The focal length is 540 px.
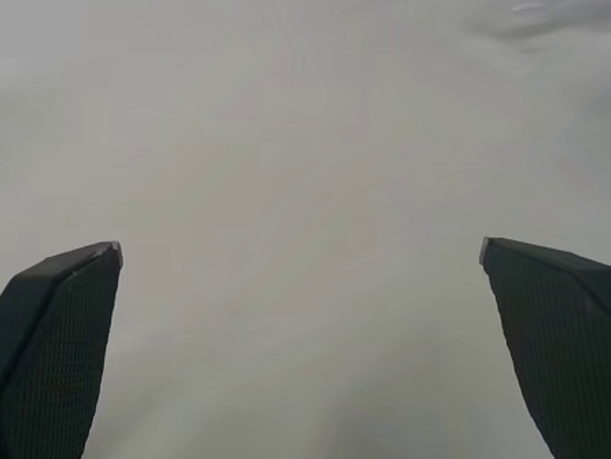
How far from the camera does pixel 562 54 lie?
0.356 meters

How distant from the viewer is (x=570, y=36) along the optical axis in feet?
1.244

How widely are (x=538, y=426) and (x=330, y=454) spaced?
54mm

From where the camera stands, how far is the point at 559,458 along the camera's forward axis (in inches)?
3.17

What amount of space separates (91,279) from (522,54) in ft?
1.098

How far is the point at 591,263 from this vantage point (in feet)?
0.276

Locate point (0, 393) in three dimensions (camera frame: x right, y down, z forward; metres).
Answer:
(-0.033, 0.018, 0.057)

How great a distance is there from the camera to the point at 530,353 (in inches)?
3.50

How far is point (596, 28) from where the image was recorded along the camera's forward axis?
15.50 inches

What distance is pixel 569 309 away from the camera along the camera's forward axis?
0.260 ft

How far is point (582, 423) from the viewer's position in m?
0.076

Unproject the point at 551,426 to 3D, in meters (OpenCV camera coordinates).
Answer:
(0.036, 0.029, 0.083)

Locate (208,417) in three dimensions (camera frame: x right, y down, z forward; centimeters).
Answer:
(-2.1, 4.0, 11.7)

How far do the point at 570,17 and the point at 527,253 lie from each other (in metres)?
0.381

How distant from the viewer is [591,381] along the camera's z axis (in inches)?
2.93
